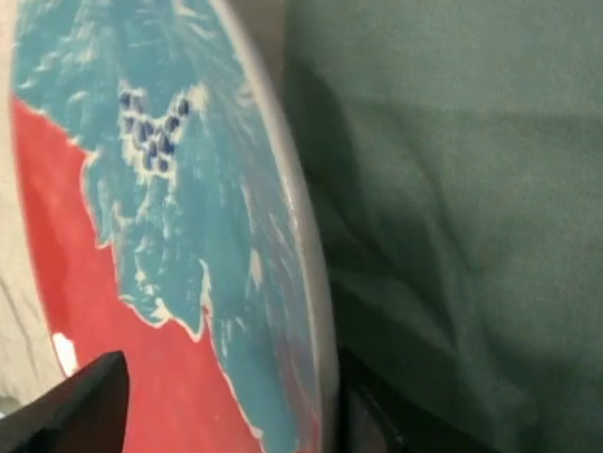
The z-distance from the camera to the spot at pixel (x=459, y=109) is 5 in.
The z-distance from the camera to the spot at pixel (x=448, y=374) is 5 in.
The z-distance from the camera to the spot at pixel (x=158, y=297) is 8 in.
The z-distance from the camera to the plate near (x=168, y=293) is 8 in.
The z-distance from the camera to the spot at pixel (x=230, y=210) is 6 in.
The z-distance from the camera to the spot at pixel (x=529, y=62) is 4 in.
